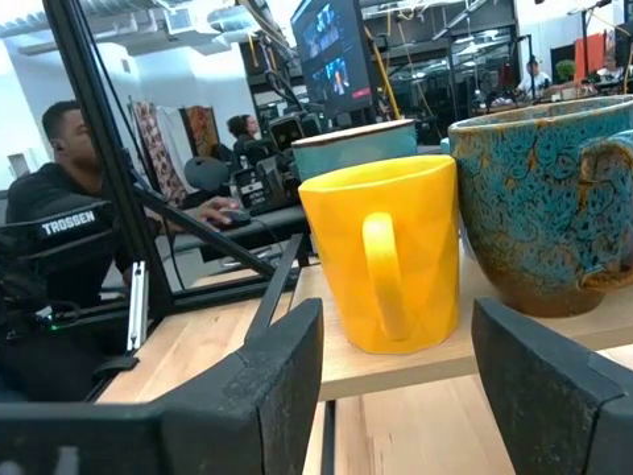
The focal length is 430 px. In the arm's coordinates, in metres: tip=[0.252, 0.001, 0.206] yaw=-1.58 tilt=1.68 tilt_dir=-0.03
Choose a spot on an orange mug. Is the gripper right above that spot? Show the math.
Orange mug: at (385, 251)
Where the gripper would land: below the picture
Gap right in the picture ≈ -0.002 m
Gap up in the picture ≈ 0.076 m
Picture right, in the arm's axes = (cos(yaw), sin(yaw)) = (cos(-1.58), sin(-1.58)) = (-0.009, -1.000)
Picture up, in the arm's axes = (-sin(yaw), cos(yaw)) = (1.000, -0.009)
Move = gap right * picture right + gap up * picture up = -0.002 * (-0.009, -1.000) + 0.076 * (1.000, -0.009) = (0.076, 0.001) m
New position = tip + move = (0.252, 0.001) + (0.076, 0.001) = (0.328, 0.002) m
Distance to move = sqrt(0.076^2 + 0.001^2) = 0.076 m
Lined up (within 0.02 m)? 0.076 >= 0.02, so no
